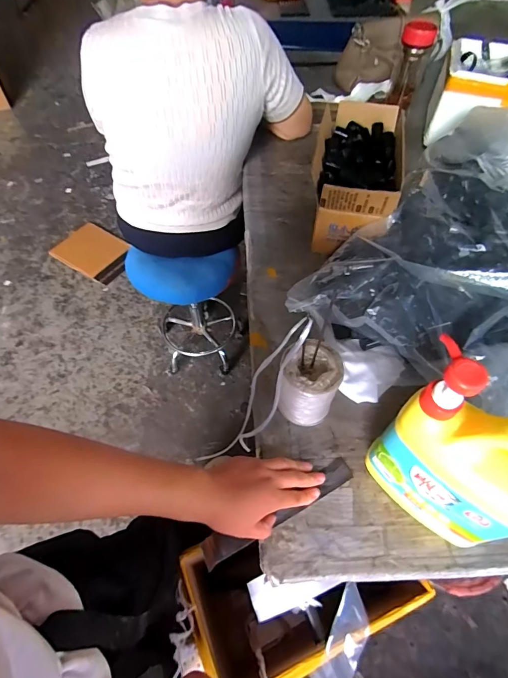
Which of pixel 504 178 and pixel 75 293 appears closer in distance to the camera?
pixel 504 178

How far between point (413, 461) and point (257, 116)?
2.477ft

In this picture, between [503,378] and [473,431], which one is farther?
[503,378]

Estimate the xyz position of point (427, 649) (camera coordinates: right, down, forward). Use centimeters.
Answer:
(46.9, 83.9, 101.8)

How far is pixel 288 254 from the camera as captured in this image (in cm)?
72.4

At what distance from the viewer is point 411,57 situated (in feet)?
2.967

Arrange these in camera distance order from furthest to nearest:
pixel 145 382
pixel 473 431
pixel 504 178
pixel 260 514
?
1. pixel 145 382
2. pixel 504 178
3. pixel 260 514
4. pixel 473 431

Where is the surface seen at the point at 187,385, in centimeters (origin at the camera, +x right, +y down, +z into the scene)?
(-25.6, 18.1, 145.6)

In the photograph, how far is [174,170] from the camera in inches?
31.95

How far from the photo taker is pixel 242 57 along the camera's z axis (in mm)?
707

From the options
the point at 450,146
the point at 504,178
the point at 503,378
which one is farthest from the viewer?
the point at 450,146

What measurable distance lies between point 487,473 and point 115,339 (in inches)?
57.56

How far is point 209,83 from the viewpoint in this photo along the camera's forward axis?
709 millimetres

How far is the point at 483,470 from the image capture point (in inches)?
12.48

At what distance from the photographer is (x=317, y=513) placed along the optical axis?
47.2 centimetres

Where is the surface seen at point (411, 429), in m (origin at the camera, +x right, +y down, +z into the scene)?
(0.148, 0.085, 0.353)

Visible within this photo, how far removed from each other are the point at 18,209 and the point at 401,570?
2249 millimetres

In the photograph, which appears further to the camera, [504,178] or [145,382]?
[145,382]

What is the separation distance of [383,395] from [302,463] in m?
0.156

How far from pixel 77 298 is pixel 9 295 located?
0.294 m

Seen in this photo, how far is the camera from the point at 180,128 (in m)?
0.751

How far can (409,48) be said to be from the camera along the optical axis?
89.2cm

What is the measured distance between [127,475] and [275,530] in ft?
0.704
